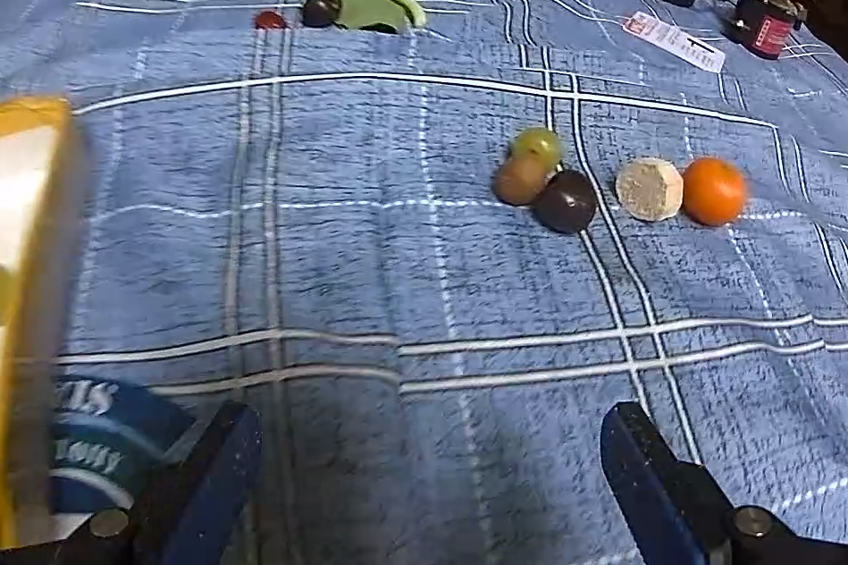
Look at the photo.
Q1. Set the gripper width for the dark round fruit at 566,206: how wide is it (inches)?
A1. 1.0 in.

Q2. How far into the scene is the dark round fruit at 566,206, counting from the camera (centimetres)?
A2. 23.2 cm.

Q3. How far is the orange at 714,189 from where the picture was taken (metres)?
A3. 0.245 m.

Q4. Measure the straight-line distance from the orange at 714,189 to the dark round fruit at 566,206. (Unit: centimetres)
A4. 8.3 cm.

